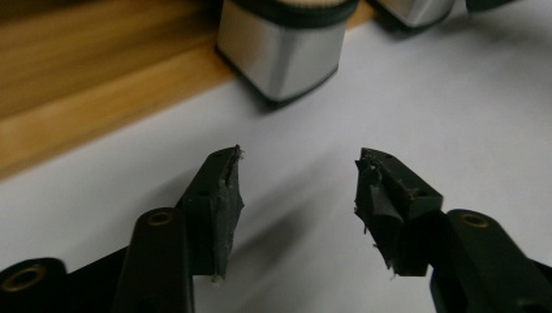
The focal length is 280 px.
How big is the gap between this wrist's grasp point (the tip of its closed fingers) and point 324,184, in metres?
0.033

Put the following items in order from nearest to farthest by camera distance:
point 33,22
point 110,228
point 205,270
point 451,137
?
point 205,270 → point 110,228 → point 33,22 → point 451,137

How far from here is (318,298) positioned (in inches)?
4.70

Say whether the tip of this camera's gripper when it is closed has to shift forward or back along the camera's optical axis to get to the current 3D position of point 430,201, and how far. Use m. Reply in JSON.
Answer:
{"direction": "back", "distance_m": 0.044}

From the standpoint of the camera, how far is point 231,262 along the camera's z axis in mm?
119

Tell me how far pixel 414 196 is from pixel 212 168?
0.056 meters

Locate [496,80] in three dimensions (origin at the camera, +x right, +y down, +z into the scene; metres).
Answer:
(0.159, -0.055, 0.202)

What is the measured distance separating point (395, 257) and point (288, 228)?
61 millimetres

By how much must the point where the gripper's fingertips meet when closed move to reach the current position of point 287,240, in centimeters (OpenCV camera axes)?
(-0.5, 3.0, 1.4)

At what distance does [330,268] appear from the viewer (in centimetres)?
12.5

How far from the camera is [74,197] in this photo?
11.9 centimetres

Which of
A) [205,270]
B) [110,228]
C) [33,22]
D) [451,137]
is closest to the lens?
[205,270]

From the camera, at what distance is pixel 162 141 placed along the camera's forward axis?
0.137m

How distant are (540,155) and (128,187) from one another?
0.784ft

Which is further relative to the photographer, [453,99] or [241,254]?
[453,99]

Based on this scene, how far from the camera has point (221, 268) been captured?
78mm

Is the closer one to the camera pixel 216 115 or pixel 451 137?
pixel 216 115

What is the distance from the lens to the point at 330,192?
5.56 inches

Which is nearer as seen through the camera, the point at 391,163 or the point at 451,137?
the point at 391,163

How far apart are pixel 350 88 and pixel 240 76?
0.068 metres

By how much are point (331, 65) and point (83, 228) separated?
0.136 m

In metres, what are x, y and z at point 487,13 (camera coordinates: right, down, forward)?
(0.180, -0.122, 0.239)

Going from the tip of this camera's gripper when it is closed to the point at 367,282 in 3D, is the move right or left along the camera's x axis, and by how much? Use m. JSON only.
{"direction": "right", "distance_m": 0.031}

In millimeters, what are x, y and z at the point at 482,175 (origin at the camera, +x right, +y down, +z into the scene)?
(119, 11, 162)

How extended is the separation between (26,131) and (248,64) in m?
0.099

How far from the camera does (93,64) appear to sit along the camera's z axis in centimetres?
13.8

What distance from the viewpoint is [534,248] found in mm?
148
